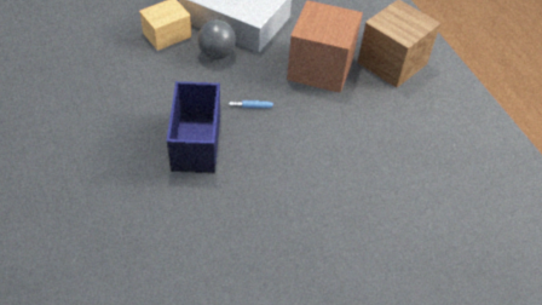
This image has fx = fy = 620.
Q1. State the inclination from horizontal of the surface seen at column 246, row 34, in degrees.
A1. 90

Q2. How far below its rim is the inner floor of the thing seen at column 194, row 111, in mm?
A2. 44

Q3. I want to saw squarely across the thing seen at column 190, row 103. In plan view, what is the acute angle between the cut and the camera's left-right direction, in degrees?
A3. 2

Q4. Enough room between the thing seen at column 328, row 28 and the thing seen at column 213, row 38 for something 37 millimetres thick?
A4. Yep

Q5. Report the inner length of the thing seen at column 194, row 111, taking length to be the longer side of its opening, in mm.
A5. 75

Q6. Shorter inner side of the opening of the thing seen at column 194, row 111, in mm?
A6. 40

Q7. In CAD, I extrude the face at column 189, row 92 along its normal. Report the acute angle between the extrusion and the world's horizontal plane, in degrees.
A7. 0

